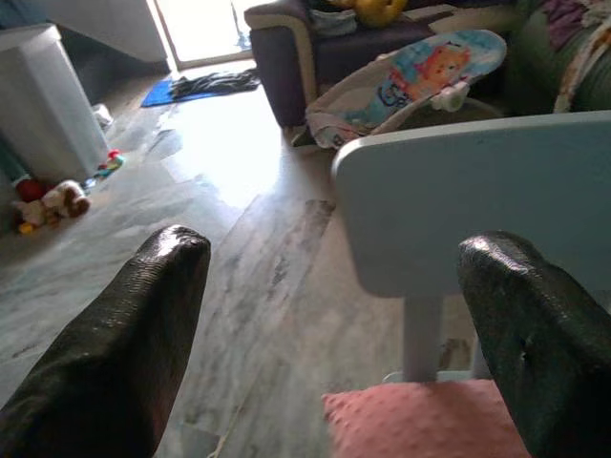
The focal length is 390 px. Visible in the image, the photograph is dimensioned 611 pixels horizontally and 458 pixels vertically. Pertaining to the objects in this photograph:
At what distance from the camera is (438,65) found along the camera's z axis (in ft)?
4.015

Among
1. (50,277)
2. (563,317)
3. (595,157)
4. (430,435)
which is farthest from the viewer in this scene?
(50,277)

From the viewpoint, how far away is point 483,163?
1.029 ft

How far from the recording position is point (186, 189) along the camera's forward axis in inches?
53.07

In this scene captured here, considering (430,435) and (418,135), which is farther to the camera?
(430,435)

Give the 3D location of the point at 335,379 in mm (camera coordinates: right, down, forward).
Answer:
(54, 317, 815)

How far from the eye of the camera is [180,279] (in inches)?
3.16

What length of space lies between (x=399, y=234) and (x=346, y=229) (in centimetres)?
4.9

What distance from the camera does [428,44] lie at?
1.267 metres

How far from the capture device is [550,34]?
1.025 m

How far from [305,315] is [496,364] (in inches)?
33.93

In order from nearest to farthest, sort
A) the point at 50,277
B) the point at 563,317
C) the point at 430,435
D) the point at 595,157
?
the point at 563,317
the point at 595,157
the point at 430,435
the point at 50,277

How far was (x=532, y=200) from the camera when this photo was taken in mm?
328

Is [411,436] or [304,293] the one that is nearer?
[411,436]

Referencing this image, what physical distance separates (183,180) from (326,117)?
22.03 inches

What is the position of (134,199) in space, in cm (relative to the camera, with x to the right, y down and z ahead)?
(-60.8, -9.8, 134.5)

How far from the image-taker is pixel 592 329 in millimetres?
61

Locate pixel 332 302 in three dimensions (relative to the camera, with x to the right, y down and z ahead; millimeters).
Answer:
(55, 180, 940)

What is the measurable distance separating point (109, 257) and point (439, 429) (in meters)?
1.057

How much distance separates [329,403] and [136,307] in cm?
46.3

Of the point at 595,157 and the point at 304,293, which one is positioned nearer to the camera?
the point at 595,157

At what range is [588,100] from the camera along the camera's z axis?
91.2 centimetres

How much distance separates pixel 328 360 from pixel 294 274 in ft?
0.831
